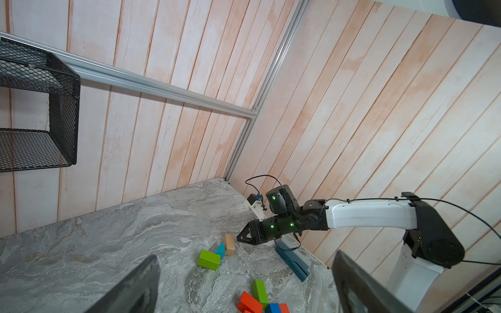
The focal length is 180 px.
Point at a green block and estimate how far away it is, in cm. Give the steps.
Location: (209, 260)
Opposite edges: (199, 256), (219, 263)
Apparent size = sqrt((219 - 199)**2 + (263 - 256)**2) = 21 px
Actual size ~ 5.9 cm
Depth = focal length * actual size / apparent size = 180 * 5.9 / 21 = 50.6 cm
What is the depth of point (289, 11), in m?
0.784
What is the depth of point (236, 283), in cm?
50.3
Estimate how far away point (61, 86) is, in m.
0.242
